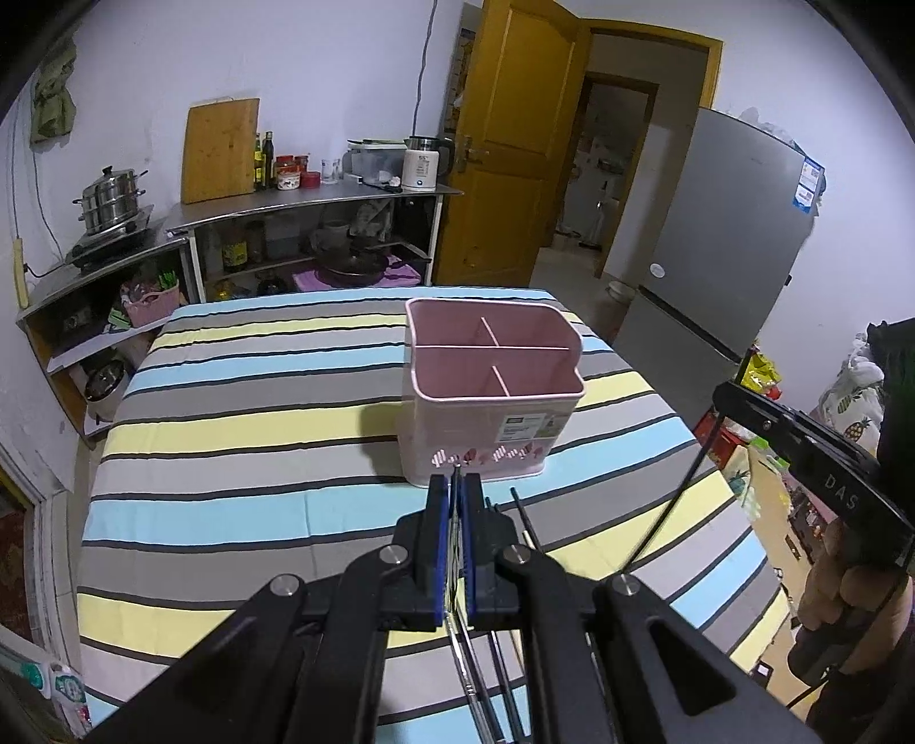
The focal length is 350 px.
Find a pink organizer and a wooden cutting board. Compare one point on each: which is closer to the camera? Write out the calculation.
Pink organizer: at (493, 386), depth ≈ 29.6 cm
Wooden cutting board: at (217, 166), depth ≈ 96.1 cm
Compare the depths: 29.6 < 96.1
Closer to the camera: pink organizer
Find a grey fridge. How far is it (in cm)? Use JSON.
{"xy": [700, 339], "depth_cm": 100.2}
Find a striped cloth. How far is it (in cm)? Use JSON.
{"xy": [252, 460], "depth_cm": 29.7}
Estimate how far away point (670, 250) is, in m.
0.99
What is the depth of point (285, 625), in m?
0.05
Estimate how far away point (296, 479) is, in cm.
29.5
